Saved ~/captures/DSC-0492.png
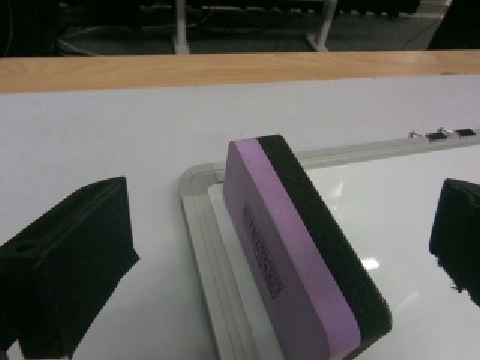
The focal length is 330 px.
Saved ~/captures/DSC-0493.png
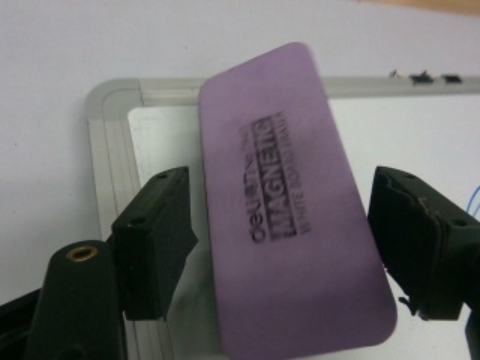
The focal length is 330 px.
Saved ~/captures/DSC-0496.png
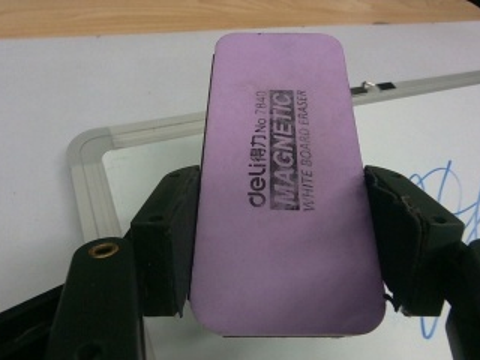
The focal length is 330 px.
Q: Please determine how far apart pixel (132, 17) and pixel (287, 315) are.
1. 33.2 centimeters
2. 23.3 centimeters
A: 1
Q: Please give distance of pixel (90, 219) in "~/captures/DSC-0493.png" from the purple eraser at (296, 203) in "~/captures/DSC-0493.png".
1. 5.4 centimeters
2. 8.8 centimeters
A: 2
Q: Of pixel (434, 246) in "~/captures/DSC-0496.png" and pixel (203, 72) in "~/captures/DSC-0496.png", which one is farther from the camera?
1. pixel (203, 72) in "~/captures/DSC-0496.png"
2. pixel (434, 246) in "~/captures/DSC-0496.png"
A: 1
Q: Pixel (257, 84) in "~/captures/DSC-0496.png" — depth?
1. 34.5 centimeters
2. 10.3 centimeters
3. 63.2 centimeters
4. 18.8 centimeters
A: 2
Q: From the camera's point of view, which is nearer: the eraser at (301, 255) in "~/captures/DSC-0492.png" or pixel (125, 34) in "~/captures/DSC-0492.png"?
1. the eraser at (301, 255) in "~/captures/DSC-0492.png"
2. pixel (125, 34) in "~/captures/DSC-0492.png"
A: 1
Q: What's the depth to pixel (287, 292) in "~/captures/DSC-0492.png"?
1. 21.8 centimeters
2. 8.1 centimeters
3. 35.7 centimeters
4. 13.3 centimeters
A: 4
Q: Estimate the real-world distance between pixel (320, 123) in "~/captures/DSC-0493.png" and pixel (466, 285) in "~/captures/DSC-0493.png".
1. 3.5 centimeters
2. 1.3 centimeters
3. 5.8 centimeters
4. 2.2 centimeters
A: 3
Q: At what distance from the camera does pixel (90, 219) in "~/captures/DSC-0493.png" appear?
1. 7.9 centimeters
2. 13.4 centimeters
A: 2
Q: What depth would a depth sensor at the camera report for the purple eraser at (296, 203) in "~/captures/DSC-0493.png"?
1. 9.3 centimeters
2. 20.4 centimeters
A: 1
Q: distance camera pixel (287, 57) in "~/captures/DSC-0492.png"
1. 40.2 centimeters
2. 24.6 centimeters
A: 1
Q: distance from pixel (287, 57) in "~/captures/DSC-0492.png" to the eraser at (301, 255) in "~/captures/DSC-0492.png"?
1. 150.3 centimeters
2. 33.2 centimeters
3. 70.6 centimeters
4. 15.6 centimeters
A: 2
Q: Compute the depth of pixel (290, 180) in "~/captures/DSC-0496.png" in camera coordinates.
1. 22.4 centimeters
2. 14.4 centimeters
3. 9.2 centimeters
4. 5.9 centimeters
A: 3
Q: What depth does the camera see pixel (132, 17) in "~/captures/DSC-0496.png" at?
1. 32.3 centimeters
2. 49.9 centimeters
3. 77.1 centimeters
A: 1
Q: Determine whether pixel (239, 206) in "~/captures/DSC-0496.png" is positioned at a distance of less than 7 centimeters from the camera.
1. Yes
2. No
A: 2
